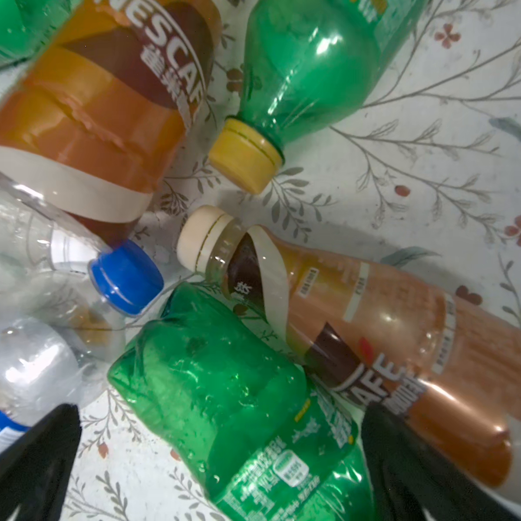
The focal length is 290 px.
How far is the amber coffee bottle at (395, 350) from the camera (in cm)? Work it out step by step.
Physical size ≈ 5.2 cm
Edges: (360, 408), (435, 286)
Apparent size = √((435 - 360)² + (408 - 286)²) = 143 px
Distance = focal length × physical size / apparent size = 290 × 5.2 / 143 = 10.5 cm
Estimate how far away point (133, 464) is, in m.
0.17
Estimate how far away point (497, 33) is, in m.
0.15
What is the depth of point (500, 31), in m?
0.15
